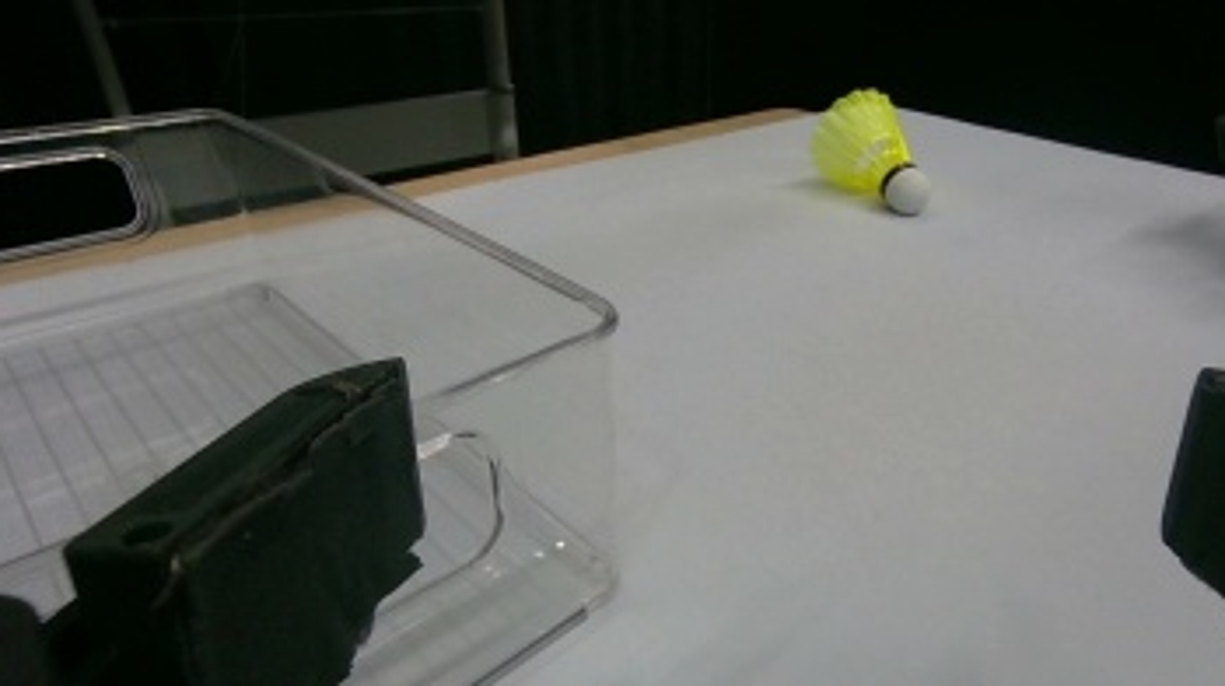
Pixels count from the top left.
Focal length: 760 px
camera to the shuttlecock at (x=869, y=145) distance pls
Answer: 46.1 centimetres
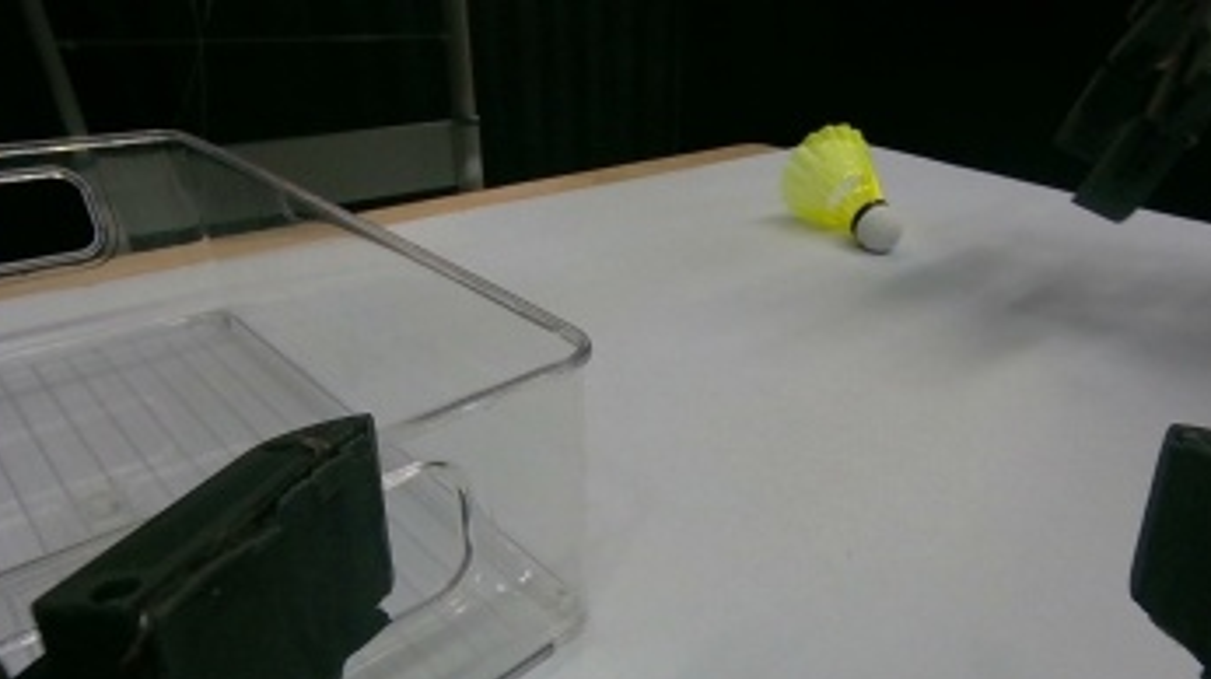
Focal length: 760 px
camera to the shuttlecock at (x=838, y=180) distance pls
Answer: 45.6 centimetres
